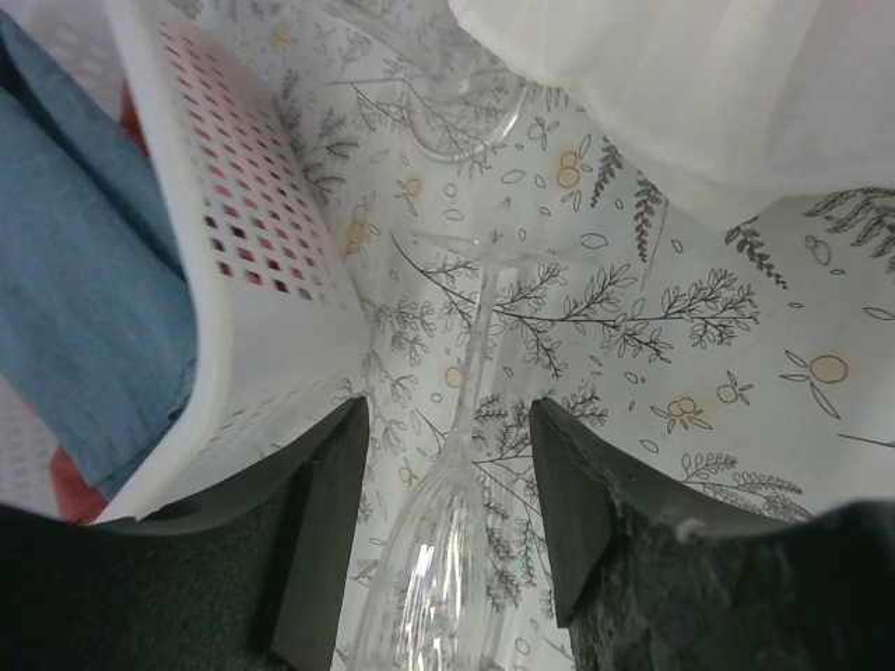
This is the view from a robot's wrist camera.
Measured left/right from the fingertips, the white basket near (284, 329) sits six centimetres to the left.
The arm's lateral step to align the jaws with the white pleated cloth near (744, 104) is eight centimetres to the right.
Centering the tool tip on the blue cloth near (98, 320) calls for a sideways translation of nineteen centimetres to the left.
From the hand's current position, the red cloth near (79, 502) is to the left.
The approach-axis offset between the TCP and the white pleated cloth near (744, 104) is six centimetres.
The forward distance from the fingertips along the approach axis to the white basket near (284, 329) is five centimetres.
